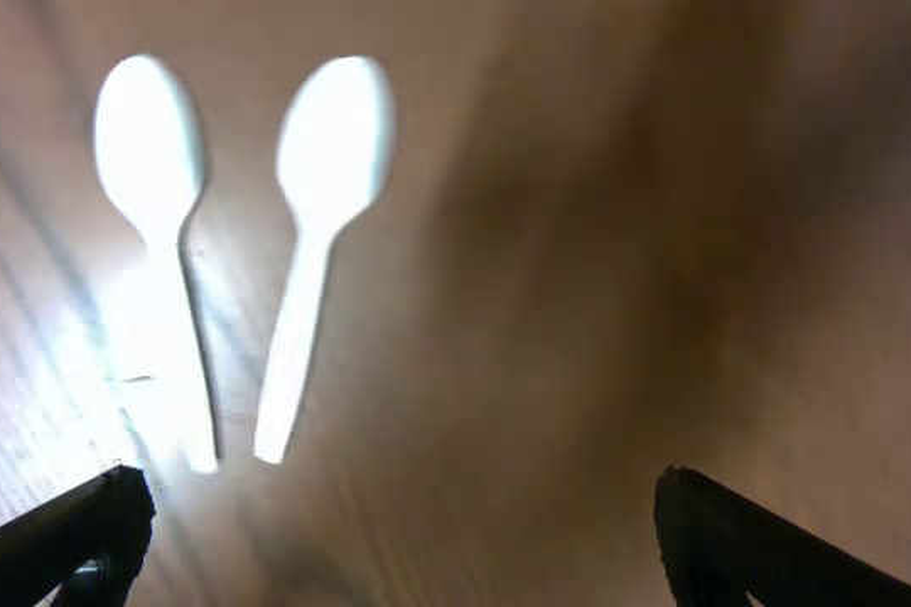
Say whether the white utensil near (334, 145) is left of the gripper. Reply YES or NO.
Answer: YES.
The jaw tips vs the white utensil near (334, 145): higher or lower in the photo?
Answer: The jaw tips are lower in the photo.
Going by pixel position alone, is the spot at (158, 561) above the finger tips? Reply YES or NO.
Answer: NO.
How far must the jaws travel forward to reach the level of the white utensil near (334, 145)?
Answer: 5.8 inches more.
